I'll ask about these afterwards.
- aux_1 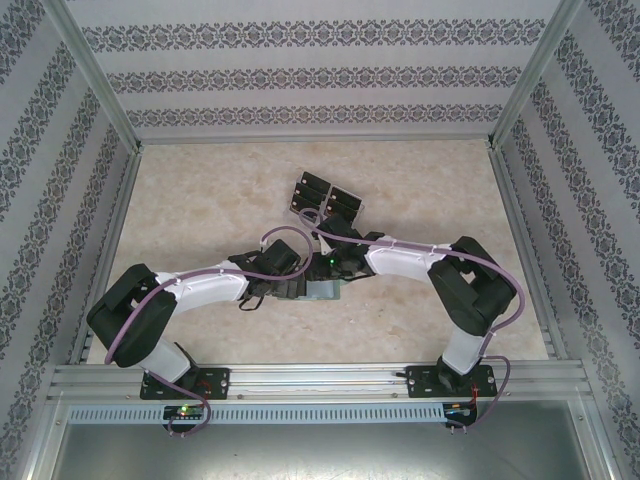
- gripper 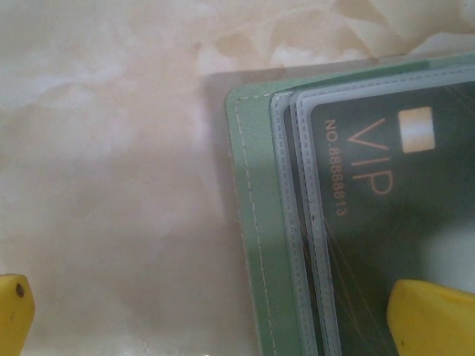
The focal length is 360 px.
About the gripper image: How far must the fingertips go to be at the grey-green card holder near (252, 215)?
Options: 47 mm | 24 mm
24 mm
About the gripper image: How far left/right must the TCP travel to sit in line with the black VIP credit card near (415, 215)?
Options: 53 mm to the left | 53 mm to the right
53 mm to the right
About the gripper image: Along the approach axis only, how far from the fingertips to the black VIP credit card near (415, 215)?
9 mm
